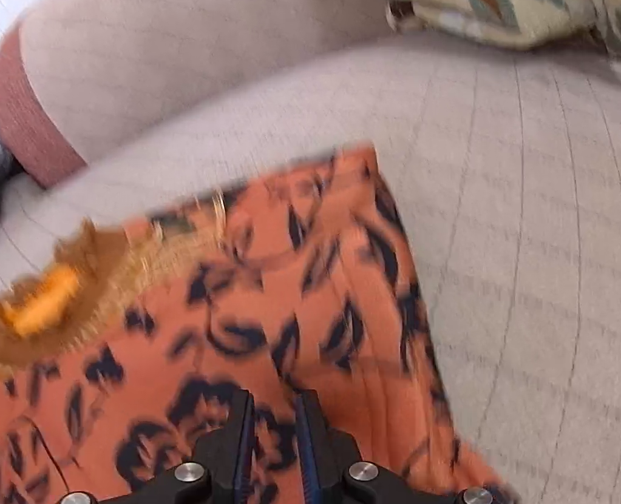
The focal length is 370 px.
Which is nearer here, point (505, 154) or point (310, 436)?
point (310, 436)

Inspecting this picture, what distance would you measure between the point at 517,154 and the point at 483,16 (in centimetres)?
12.8

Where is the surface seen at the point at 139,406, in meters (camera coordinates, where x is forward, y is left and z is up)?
(0.143, 0.074, -0.066)

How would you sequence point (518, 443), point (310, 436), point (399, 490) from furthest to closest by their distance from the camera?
1. point (518, 443)
2. point (310, 436)
3. point (399, 490)

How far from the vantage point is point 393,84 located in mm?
284

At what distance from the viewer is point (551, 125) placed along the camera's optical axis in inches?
8.51

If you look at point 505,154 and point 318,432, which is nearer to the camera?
point 318,432

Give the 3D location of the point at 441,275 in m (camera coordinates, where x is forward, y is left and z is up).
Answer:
(0.174, -0.063, -0.010)

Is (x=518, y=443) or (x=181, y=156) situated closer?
(x=518, y=443)

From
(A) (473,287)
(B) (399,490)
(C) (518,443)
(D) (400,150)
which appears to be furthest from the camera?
(D) (400,150)

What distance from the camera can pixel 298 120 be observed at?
0.284 m

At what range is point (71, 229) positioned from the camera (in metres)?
0.295

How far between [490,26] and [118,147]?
36.7 centimetres

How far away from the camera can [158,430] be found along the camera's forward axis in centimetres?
13.5

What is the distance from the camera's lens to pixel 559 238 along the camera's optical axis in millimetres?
168

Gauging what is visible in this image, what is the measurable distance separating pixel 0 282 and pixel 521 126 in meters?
0.466

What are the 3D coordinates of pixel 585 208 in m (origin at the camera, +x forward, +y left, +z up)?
(0.173, -0.158, 0.030)

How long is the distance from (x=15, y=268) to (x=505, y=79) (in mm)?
471

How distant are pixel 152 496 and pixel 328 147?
23.3 centimetres

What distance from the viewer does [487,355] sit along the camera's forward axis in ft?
0.478

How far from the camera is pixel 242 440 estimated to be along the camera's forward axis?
8.6cm

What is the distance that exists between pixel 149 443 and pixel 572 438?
0.585 ft

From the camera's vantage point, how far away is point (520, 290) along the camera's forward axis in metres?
0.158
